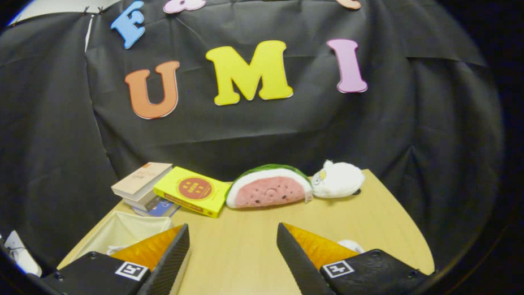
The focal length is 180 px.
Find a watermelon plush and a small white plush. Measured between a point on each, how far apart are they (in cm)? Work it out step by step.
Watermelon plush: at (273, 184), depth: about 56.0 cm
Small white plush: at (338, 180), depth: about 52.6 cm
Gap across the image: about 22.0 cm
Depth gap = 56.0 - 52.6 = 3.4 cm
Total distance = sqrt(gap across the image^2 + depth gap^2) = sqrt(22.0^2 + 3.4^2) = 22.3 cm
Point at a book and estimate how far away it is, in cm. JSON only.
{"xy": [132, 188], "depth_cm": 60.8}
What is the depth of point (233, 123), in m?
0.814
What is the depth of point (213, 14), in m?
0.650
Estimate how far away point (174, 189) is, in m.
0.608
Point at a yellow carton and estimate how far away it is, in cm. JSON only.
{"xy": [185, 187], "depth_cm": 63.1}
